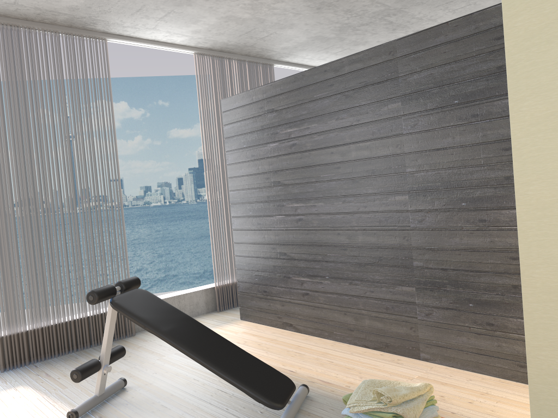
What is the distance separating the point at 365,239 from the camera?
3496 mm

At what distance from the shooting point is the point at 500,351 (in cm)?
284

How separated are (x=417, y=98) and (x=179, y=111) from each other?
103 ft

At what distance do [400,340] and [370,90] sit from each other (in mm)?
1755

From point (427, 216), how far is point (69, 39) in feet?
10.9

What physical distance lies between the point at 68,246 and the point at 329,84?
2.54 meters

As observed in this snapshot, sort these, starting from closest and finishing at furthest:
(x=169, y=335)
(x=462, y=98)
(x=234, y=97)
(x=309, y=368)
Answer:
(x=169, y=335)
(x=462, y=98)
(x=309, y=368)
(x=234, y=97)

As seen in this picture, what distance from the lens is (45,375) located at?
141 inches

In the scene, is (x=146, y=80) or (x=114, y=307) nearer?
(x=114, y=307)

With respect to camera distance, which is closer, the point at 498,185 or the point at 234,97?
the point at 498,185

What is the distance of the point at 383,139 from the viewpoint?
3.32 meters

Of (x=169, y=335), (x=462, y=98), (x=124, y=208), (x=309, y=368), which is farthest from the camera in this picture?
(x=124, y=208)

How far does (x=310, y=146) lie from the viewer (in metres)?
3.82

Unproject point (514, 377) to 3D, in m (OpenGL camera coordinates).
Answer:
(1.36, -0.97, -2.79)

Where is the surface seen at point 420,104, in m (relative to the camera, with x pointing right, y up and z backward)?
(0.90, 0.67, -3.08)

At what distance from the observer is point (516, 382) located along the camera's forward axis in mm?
2771

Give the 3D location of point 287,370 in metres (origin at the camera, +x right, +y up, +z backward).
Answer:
(0.06, -1.09, -3.26)

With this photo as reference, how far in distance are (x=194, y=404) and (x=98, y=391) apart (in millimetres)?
604

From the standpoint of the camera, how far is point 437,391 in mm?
2754

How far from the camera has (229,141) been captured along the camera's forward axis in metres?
4.60

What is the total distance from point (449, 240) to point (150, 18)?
3.01m

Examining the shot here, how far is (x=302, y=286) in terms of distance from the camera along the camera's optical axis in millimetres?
4030
